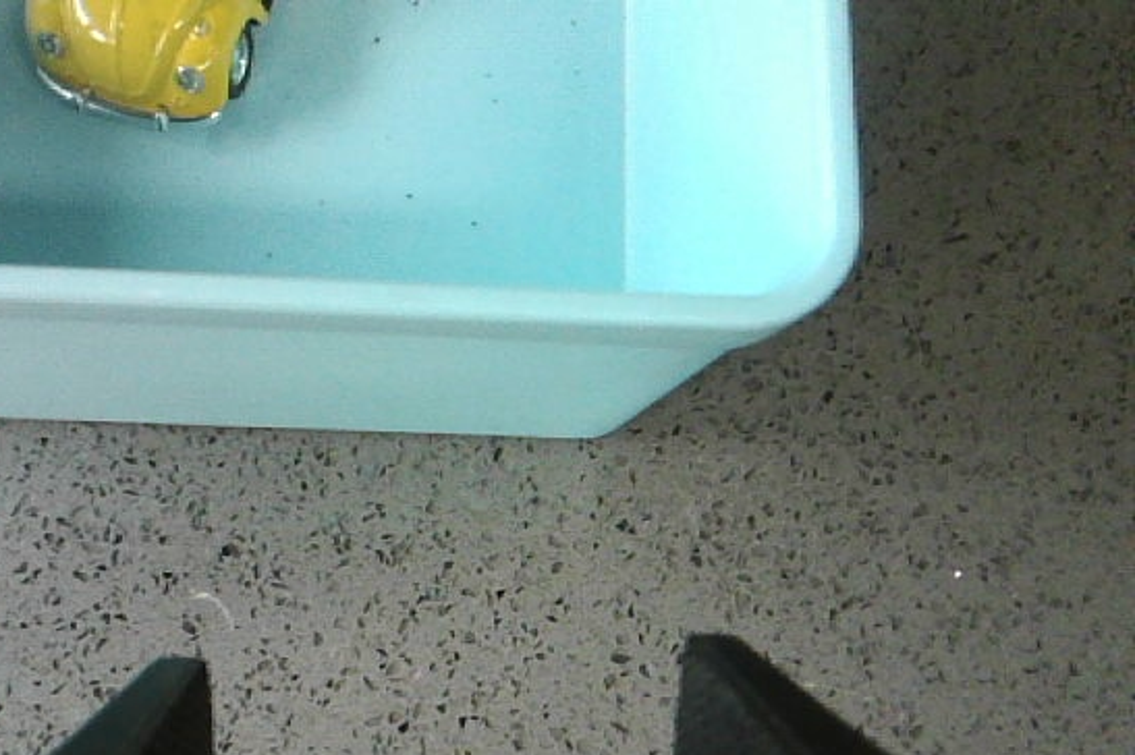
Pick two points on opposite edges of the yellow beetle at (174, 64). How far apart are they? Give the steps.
Actual size ~ 4.6 cm
Edge pixels: (36, 64), (250, 64)
Size in pixels = 250 - 36 = 214 px
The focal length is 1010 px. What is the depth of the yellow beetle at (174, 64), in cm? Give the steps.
Depth = focal length * actual size / size in pixels = 1010 * 4.6 / 214 = 21.7 cm
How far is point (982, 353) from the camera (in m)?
0.228
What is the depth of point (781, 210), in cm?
14.0
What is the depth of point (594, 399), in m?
0.175
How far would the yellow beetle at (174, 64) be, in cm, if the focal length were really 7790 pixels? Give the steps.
Depth = focal length * actual size / size in pixels = 7790 * 4.6 / 214 = 167.4 cm
